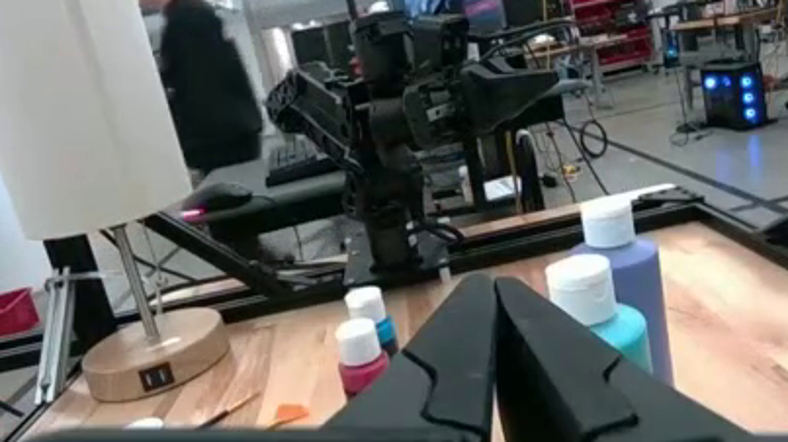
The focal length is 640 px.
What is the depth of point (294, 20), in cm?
488.4
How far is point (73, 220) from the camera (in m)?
0.561
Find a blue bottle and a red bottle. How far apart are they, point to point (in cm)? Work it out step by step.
Blue bottle: pixel (632, 255), depth ≈ 33.9 cm
Red bottle: pixel (362, 356), depth ≈ 40.7 cm
Offset across the image ≈ 16.8 cm
Depth offset = 40.7 - 33.9 = 6.8 cm
Distance = √(offset across the image² + depth offset²) = √(16.8² + 6.8²) = 18.1 cm
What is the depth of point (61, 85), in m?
0.533
